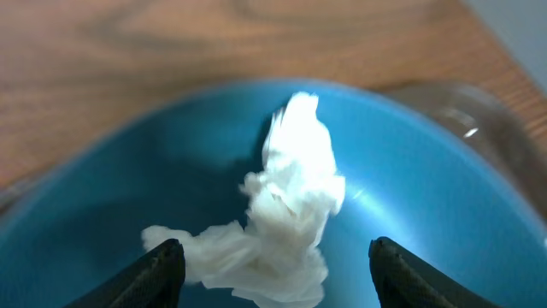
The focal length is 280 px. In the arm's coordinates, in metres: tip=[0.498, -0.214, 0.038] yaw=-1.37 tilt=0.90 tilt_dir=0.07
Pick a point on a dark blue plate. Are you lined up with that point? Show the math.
Dark blue plate: pixel (158, 176)
Spot straight below the gripper: (264, 258)
Gap right in the image: about -0.046 m
Gap up in the image: about 0.031 m
Image right, in the arm's axes = (cos(yaw), sin(yaw)) = (cos(-1.37), sin(-1.37)) = (0.199, -0.980)
Image up, in the arm's axes = (-sin(yaw), cos(yaw)) = (0.980, 0.199)
Move = gap right * image right + gap up * image up = -0.046 * (0.199, -0.980) + 0.031 * (0.980, 0.199) = (0.021, 0.051) m
New position = tip + move = (0.498, -0.214) + (0.021, 0.051) = (0.519, -0.163) m
Length of the move = sqrt(0.021^2 + 0.051^2) = 0.055 m
Lined up (within 0.02 m)? 0.055 >= 0.02, so no
